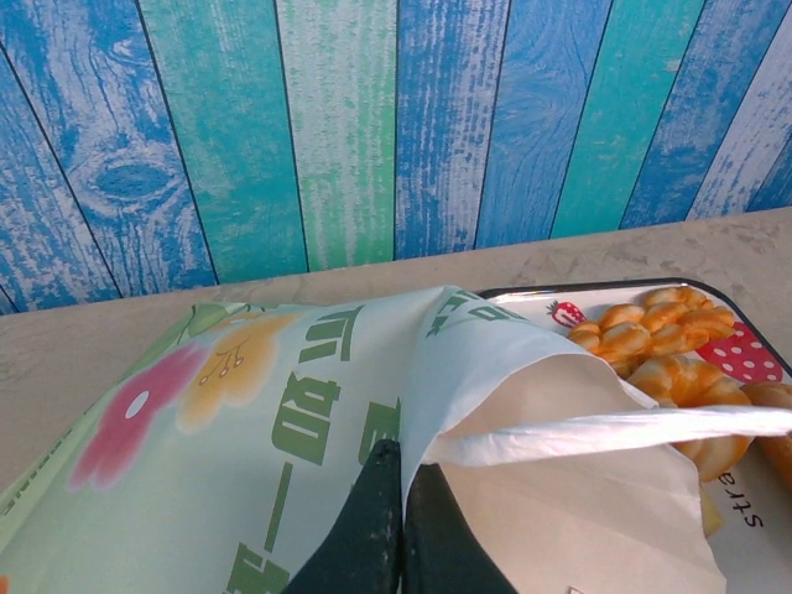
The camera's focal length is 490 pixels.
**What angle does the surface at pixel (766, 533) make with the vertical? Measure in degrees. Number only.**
89

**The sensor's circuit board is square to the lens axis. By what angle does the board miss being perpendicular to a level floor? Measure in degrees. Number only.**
44

